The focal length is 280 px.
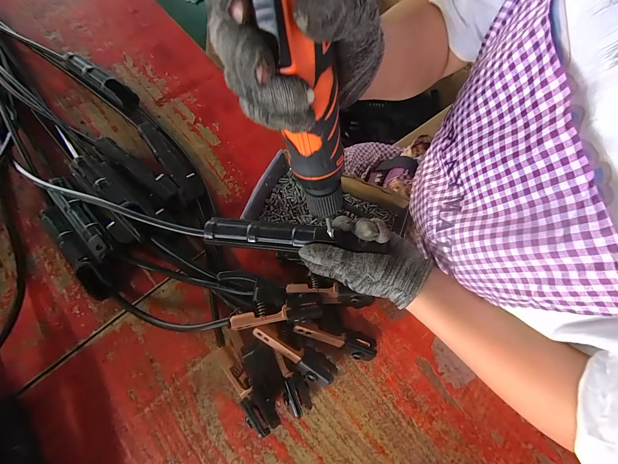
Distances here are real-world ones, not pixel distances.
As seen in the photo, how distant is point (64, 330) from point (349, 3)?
474mm

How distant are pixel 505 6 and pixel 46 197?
58.5 cm

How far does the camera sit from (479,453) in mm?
326

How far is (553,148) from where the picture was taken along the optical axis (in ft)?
0.579

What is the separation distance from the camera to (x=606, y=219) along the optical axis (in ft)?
0.503

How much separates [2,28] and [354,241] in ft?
2.410

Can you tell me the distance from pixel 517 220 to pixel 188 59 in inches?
22.44

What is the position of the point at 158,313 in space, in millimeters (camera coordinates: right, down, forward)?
(-202, 110, 374)

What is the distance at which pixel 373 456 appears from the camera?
12.84 inches

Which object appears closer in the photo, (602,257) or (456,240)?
(602,257)

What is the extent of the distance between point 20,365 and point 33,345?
2.7 cm

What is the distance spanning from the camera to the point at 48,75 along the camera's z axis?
494mm

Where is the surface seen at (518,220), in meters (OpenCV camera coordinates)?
(0.150, -0.008, 0.200)

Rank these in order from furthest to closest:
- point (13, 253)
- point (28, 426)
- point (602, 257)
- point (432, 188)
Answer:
point (13, 253)
point (28, 426)
point (432, 188)
point (602, 257)

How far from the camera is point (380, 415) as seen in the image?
0.339 metres

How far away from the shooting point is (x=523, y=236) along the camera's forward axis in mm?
192

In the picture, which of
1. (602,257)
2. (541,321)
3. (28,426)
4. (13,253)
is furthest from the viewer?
(13,253)

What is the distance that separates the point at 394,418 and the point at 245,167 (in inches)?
15.84

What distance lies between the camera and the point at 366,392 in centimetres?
34.7

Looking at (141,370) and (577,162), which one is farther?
(141,370)

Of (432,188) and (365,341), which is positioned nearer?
(432,188)

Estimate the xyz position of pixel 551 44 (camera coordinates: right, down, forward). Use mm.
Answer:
(154, -119, 177)

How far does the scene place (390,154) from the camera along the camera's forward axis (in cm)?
56.9
